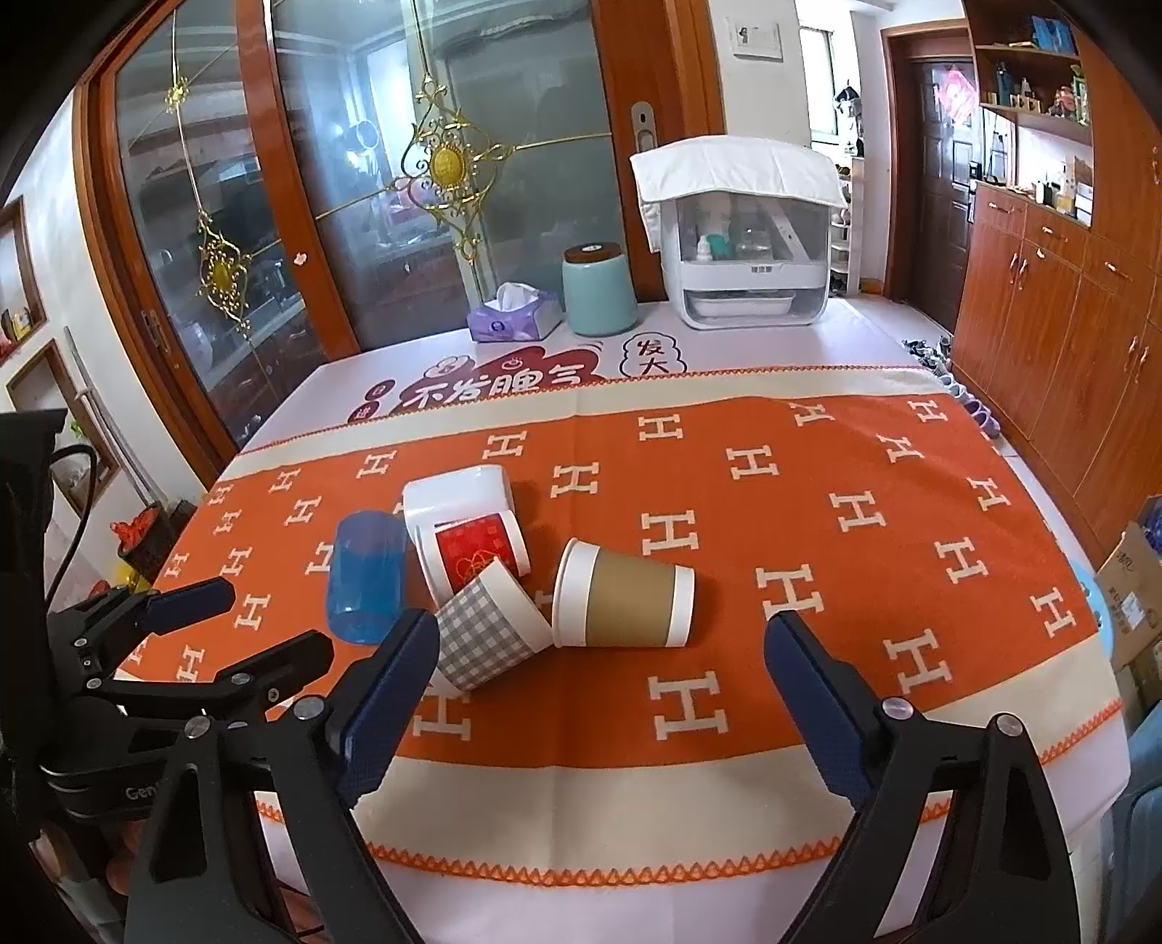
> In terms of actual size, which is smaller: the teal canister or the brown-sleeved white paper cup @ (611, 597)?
brown-sleeved white paper cup
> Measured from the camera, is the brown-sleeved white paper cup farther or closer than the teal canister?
closer
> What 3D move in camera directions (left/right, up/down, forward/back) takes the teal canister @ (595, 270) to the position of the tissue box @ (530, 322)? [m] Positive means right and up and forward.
[-0.107, -0.052, 0.082]
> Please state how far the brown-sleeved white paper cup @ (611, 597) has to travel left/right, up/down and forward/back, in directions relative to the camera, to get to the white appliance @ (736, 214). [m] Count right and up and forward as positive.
[0.194, 0.481, 0.270]
